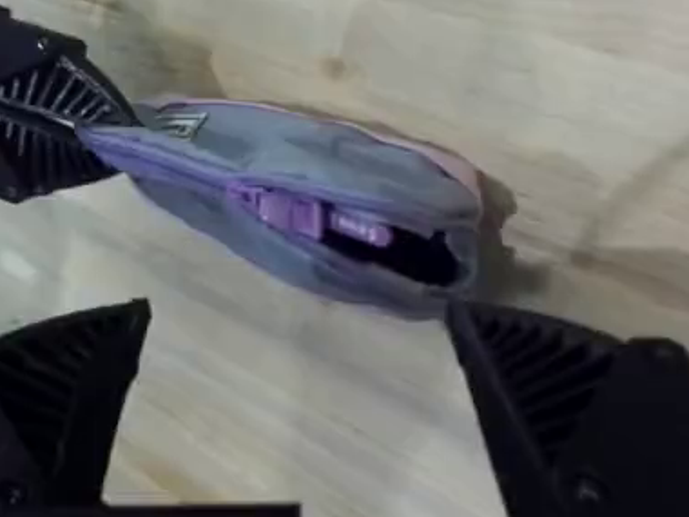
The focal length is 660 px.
| range to pixel (671, 138) | 291 mm |
| camera range to pixel (24, 274) | 511 mm |
| farther of pixel (374, 109) and pixel (599, 131) | pixel (374, 109) |
| depth reading for pixel (512, 31) | 313 mm |
| distance pixel (374, 109) to pixel (671, 138) | 138 mm |
